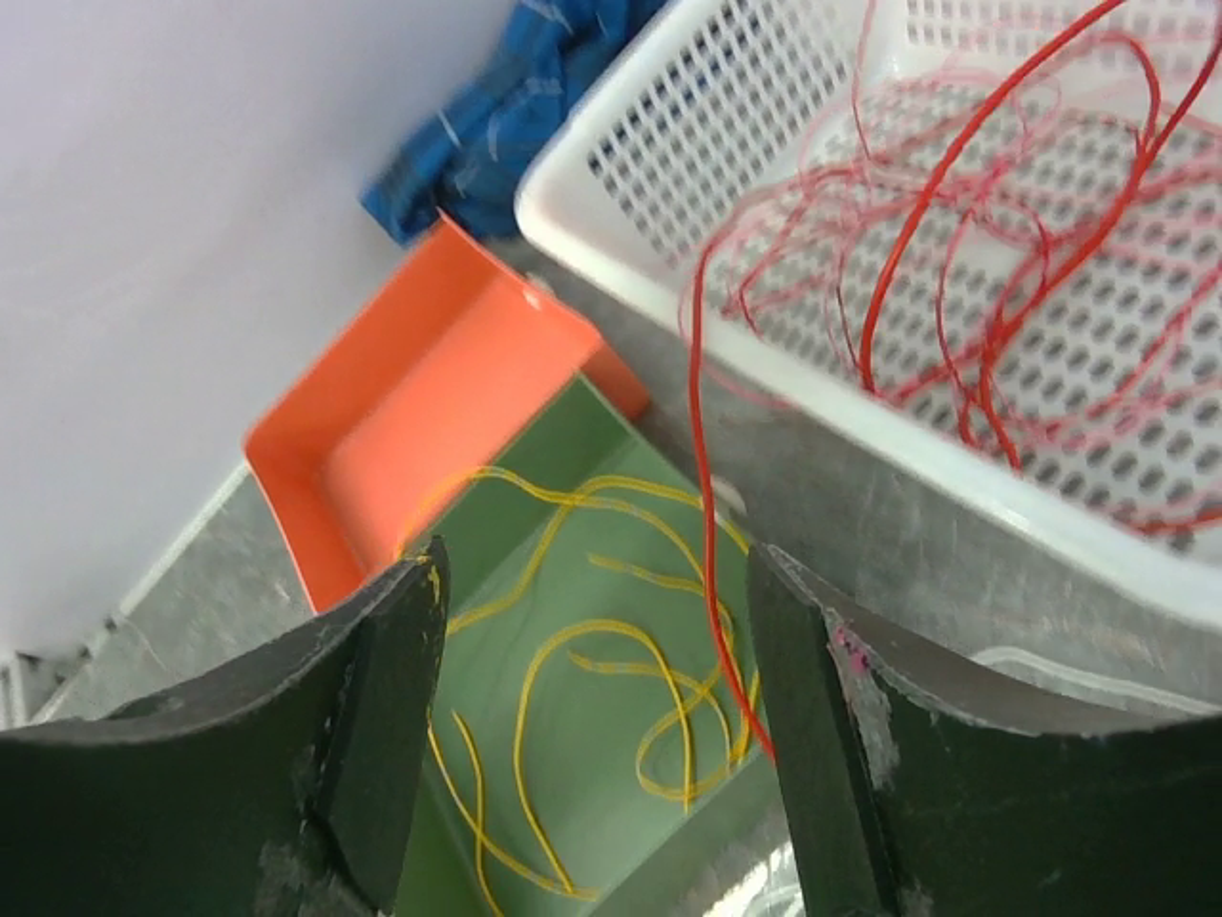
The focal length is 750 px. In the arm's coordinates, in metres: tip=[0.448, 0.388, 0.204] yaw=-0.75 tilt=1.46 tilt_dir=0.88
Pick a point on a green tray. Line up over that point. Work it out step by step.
Green tray: pixel (625, 841)
Spot straight below the gripper: (814, 744)
Error right in the picture ≈ -0.082 m
Error up in the picture ≈ -0.028 m
Picture right, in the arm's axes = (cos(yaw), sin(yaw)) = (cos(-0.75), sin(-0.75)) = (0.732, -0.682)
Picture up, in the arm's axes = (-sin(yaw), cos(yaw)) = (0.682, 0.732)
Move = error right × picture right + error up × picture up = -0.082 × (0.732, -0.682) + (-0.028) × (0.682, 0.732) = (-0.079, 0.035) m
Goal = tip + move = (0.448, 0.388) + (-0.079, 0.035) = (0.369, 0.423) m
Length of the move = √((-0.079)² + 0.035²) = 0.086 m
Lined up to begin with (within 0.02 m)? 0.086 ≥ 0.02, so no
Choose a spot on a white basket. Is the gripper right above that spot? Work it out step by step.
White basket: pixel (707, 106)
Spot straight below the gripper: (814, 744)
Error right in the picture ≈ 0.009 m (measured in the arm's xy plane; from this camera angle, the point appears left of the landing spot)
Error up in the picture ≈ 0.305 m
Picture right, in the arm's axes = (cos(yaw), sin(yaw)) = (cos(-0.75), sin(-0.75)) = (0.732, -0.682)
Picture up, in the arm's axes = (-sin(yaw), cos(yaw)) = (0.682, 0.732)
Move = error right × picture right + error up × picture up = 0.009 × (0.732, -0.682) + 0.305 × (0.682, 0.732) = (0.215, 0.217) m
Goal = tip + move = (0.448, 0.388) + (0.215, 0.217) = (0.663, 0.605) m
Length of the move = √(0.215² + 0.217²) = 0.305 m
Lined up (within 0.02 m)? 0.305 ≥ 0.02, so no
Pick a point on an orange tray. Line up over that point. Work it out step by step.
Orange tray: pixel (461, 352)
Spot straight below the gripper: (814, 744)
Error right in the picture ≈ -0.193 m
Error up in the picture ≈ 0.270 m
Picture right, in the arm's axes = (cos(yaw), sin(yaw)) = (cos(-0.75), sin(-0.75)) = (0.732, -0.682)
Picture up, in the arm's axes = (-sin(yaw), cos(yaw)) = (0.682, 0.732)
Move = error right × picture right + error up × picture up = -0.193 × (0.732, -0.682) + 0.270 × (0.682, 0.732) = (0.043, 0.329) m
Goal = tip + move = (0.448, 0.388) + (0.043, 0.329) = (0.491, 0.717) m
Length of the move = √(0.043² + 0.329²) = 0.332 m
Lined up to begin with (within 0.02 m)? 0.332 ≥ 0.02, so no
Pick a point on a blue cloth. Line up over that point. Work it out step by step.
Blue cloth: pixel (464, 161)
Spot straight below the gripper: (814, 744)
Error right in the picture ≈ -0.163 m
Error up in the picture ≈ 0.383 m
Picture right, in the arm's axes = (cos(yaw), sin(yaw)) = (cos(-0.75), sin(-0.75)) = (0.732, -0.682)
Picture up, in the arm's axes = (-sin(yaw), cos(yaw)) = (0.682, 0.732)
Move = error right × picture right + error up × picture up = -0.163 × (0.732, -0.682) + 0.383 × (0.682, 0.732) = (0.142, 0.392) m
Goal = tip + move = (0.448, 0.388) + (0.142, 0.392) = (0.590, 0.780) m
Length of the move = √(0.142² + 0.392²) = 0.417 m
Lined up to begin with (within 0.02 m)? 0.417 ≥ 0.02, so no
